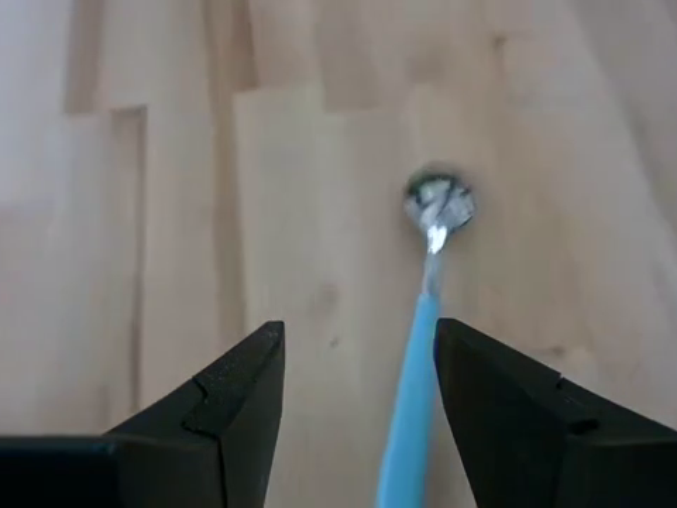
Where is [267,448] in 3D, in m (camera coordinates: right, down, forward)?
(-0.014, 0.037, 0.085)

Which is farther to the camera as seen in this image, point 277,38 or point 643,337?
point 277,38

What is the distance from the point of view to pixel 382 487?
0.526ft

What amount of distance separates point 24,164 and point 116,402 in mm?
127

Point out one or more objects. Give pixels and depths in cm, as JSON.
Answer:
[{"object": "blue handle", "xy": [406, 409], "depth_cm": 16.9}]

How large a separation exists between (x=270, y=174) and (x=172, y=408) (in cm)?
15.6

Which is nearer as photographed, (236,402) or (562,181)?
(236,402)

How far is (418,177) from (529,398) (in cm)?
14.8

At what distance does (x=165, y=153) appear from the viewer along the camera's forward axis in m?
0.213

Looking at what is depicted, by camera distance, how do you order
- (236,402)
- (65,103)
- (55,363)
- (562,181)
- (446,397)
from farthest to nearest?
(65,103) → (562,181) → (55,363) → (446,397) → (236,402)

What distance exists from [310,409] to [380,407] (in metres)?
0.026

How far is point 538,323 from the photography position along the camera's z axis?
181 millimetres

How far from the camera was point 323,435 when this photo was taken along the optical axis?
168mm

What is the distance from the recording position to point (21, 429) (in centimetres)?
16.9

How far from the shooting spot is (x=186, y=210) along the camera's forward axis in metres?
0.202

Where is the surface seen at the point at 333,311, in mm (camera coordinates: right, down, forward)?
(-2, 23, 184)

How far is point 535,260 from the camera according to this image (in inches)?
7.51

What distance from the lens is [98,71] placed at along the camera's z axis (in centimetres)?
23.2
